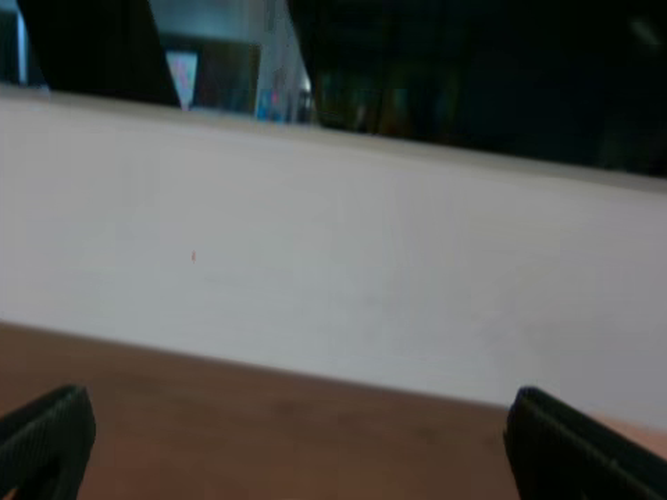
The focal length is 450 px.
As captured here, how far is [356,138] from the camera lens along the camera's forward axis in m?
0.652

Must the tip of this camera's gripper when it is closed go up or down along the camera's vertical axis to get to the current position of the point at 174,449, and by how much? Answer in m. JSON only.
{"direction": "down", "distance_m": 0.202}

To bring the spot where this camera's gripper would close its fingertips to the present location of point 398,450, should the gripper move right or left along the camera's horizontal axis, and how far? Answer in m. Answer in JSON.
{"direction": "right", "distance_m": 0.091}

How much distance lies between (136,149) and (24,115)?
17.5 centimetres

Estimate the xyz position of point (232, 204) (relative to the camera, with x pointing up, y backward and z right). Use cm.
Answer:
(6.7, -66.0, -15.0)

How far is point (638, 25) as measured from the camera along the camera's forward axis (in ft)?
2.104

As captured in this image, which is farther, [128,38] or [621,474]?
[128,38]

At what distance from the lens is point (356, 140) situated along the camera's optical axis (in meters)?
0.649

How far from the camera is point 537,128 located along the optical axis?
675 millimetres

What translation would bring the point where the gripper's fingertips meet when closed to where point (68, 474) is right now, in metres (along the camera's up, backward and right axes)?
(-0.010, 0.012, -0.043)

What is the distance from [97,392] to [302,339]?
0.304m

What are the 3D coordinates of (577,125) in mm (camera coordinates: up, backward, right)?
(179, -675, 348)

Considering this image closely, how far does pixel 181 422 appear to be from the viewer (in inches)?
22.12

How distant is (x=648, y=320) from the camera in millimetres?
705

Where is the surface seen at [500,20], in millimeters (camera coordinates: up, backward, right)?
(316, -637, 228)

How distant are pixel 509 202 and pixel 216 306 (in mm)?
462

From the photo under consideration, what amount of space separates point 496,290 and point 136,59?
0.636 meters

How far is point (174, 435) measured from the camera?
538 mm

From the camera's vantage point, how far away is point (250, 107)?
663 millimetres

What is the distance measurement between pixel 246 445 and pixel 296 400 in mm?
121

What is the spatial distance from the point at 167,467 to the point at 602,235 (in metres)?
0.651

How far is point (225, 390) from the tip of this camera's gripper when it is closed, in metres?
0.594

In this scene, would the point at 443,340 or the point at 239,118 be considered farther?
the point at 443,340

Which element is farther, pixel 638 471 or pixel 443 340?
pixel 443 340

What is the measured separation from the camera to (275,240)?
673 millimetres
